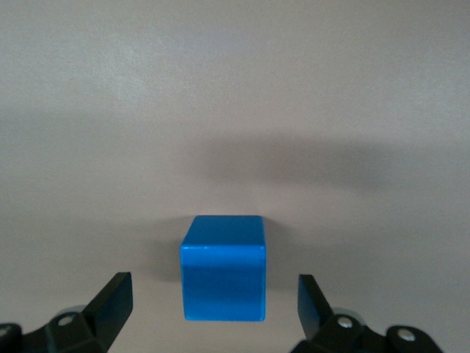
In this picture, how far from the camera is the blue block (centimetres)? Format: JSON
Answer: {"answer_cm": 15.5}
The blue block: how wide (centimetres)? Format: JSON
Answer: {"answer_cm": 4.6}
